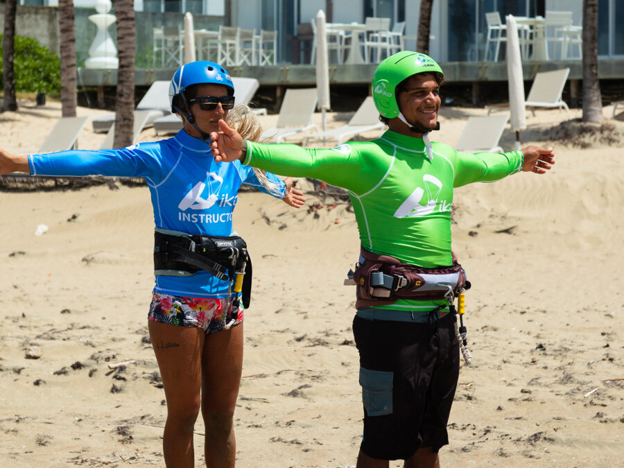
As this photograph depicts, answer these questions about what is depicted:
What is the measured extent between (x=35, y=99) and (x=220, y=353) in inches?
817

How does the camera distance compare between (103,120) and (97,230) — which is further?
(103,120)

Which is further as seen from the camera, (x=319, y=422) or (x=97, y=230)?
(x=97, y=230)

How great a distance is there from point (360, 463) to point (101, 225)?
10.0m

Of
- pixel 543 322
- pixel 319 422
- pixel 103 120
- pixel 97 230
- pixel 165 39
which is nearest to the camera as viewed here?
pixel 319 422

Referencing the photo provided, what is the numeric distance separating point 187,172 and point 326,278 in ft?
21.6

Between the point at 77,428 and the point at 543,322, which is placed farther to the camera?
the point at 543,322

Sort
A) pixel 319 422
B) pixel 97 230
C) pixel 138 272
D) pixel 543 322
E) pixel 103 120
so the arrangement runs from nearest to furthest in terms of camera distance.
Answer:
pixel 319 422 < pixel 543 322 < pixel 138 272 < pixel 97 230 < pixel 103 120

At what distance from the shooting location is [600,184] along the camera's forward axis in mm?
12148

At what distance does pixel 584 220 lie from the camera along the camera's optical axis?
1144 cm

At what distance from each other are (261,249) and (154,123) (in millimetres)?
6355

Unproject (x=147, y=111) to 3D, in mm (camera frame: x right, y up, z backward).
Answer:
(-3537, 2636, -17682)

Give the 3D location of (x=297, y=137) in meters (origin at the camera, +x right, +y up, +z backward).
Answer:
(-0.30, 2.02, -17.25)

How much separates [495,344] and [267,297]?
2924mm

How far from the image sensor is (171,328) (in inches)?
136

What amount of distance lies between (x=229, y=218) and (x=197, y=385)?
0.75 m

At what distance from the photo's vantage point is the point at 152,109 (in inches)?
734

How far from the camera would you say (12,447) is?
4.86 metres

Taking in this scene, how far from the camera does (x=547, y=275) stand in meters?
9.68

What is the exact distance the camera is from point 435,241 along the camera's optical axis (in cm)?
329

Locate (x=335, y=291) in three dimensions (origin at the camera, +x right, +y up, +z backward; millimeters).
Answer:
(262, -650, -9297)

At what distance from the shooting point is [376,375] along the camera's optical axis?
3.19 metres

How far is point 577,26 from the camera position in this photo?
21465mm
